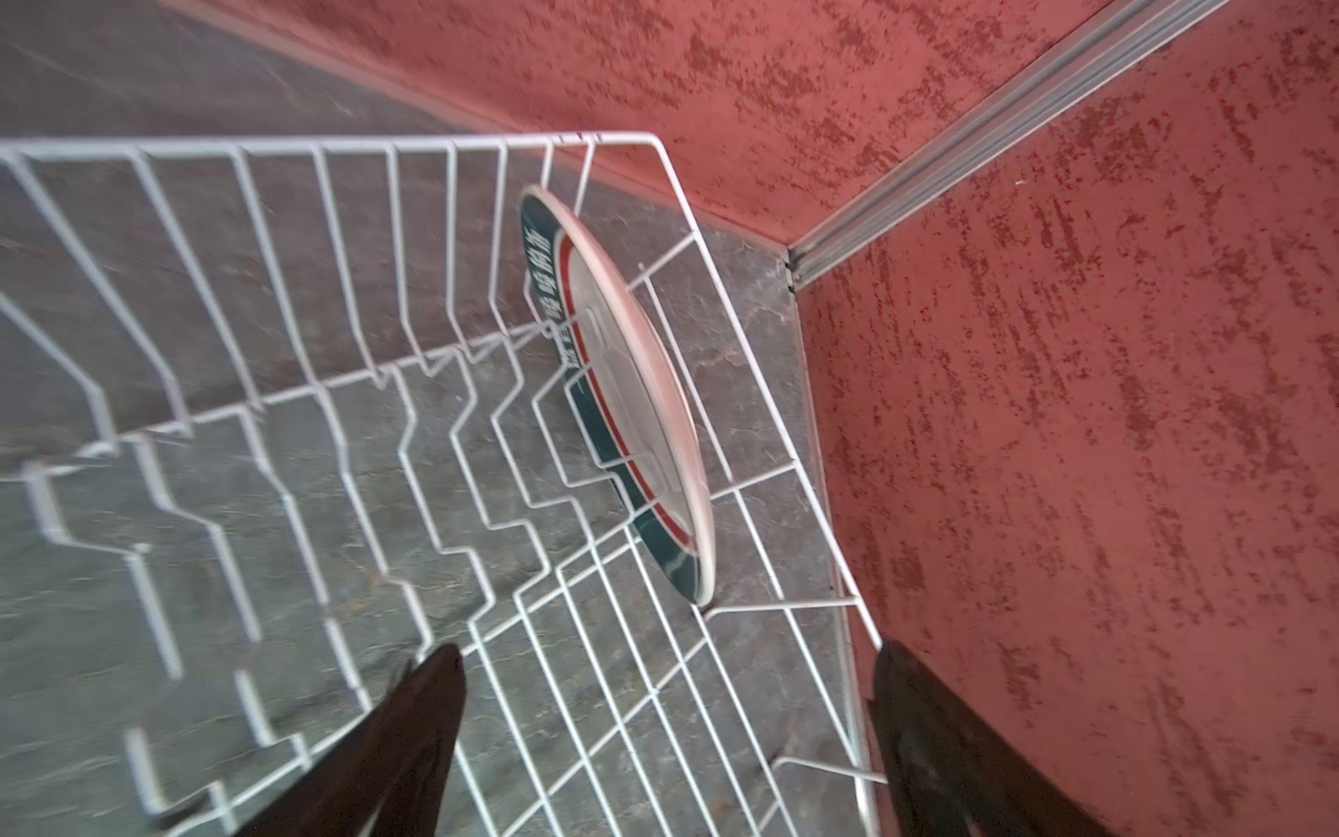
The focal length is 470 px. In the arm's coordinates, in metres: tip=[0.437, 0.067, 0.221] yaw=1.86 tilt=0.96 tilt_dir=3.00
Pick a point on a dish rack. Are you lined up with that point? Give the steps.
Dish rack: at (351, 501)
Where the gripper would land if lowered vertically: (461, 629)
Error right in the image ≈ -0.064 m
Error up in the image ≈ 0.060 m
Image right, in the arm's axes = (cos(yaw), sin(yaw)) = (cos(1.86), sin(1.86)) = (-0.285, 0.958)
Image up, in the arm's axes = (-sin(yaw), cos(yaw)) = (-0.958, -0.285)
Move = error right · image right + error up · image up = -0.064 · (-0.285, 0.958) + 0.060 · (-0.958, -0.285) = (-0.039, -0.078) m
New position = tip + move = (0.437, 0.067) + (-0.039, -0.078) = (0.398, -0.011) m
Distance to move = √((-0.039)² + (-0.078)²) = 0.087 m
Lined up (within 0.02 m)? 0.087 ≥ 0.02, so no
